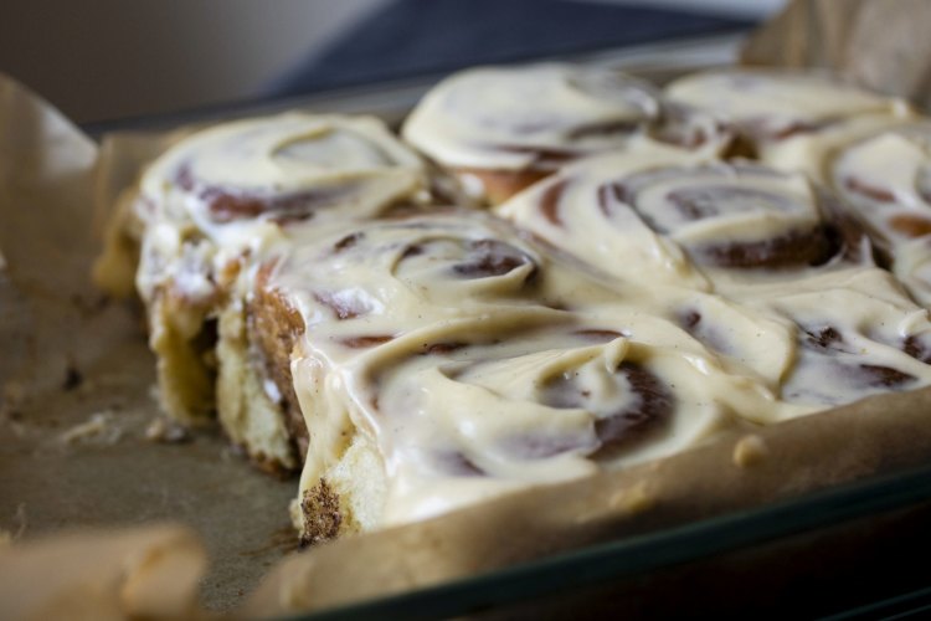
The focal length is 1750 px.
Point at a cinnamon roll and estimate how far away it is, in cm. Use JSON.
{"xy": [477, 370], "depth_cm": 27.9}
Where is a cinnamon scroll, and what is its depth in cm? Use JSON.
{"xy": [231, 240], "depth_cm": 33.5}
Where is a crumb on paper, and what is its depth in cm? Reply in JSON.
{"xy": [93, 430], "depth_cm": 34.6}
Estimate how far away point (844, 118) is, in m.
0.384
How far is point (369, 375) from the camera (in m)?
0.278
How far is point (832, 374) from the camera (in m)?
0.281
